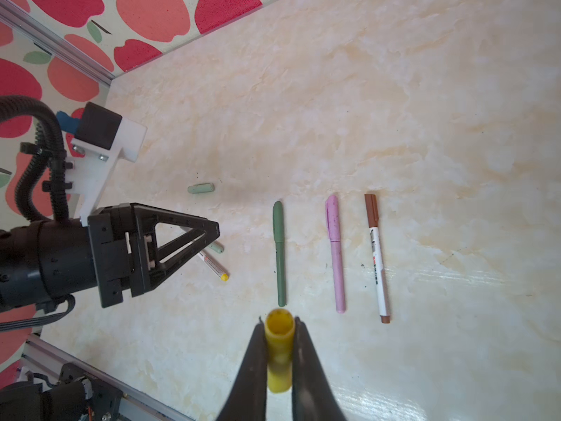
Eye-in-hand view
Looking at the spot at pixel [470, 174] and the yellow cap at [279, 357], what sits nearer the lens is the yellow cap at [279, 357].
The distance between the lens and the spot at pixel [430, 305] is 256 mm.
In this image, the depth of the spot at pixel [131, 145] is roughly 197 mm.
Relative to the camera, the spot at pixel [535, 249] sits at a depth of 228 mm.
